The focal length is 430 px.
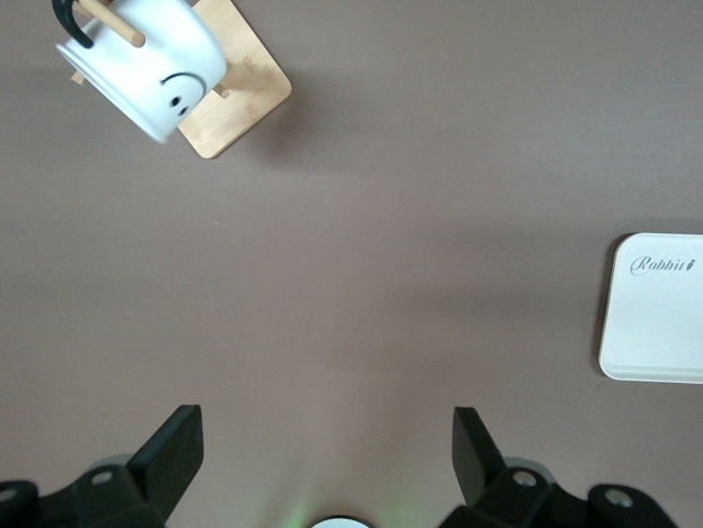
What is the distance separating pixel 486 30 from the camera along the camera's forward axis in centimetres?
55.3

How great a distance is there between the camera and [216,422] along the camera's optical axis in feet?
2.249

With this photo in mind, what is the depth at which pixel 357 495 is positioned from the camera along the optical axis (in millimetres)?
701

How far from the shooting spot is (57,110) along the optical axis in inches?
23.59

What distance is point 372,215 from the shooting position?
608 mm

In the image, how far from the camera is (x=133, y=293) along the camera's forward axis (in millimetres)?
648

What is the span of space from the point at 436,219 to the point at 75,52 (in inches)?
17.58

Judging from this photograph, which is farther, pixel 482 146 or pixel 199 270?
pixel 199 270

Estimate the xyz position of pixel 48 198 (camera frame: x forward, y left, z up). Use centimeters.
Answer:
(62.4, 45.3, 10.4)

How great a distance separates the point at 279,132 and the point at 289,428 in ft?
1.491

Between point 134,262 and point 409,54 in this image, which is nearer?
point 409,54

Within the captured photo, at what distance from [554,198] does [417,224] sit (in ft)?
0.631

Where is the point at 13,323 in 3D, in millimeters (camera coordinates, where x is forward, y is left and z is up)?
(666, 539, -87)

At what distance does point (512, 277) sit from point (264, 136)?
1.335 ft

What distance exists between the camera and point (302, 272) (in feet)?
2.064

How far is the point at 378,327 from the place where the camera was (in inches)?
25.23

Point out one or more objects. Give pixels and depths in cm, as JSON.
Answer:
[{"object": "wooden rack", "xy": [237, 95], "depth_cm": 57.6}, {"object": "white tray", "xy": [658, 308], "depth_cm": 61.0}, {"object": "cup", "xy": [136, 61], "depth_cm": 30.0}]

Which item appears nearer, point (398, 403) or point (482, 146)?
point (482, 146)
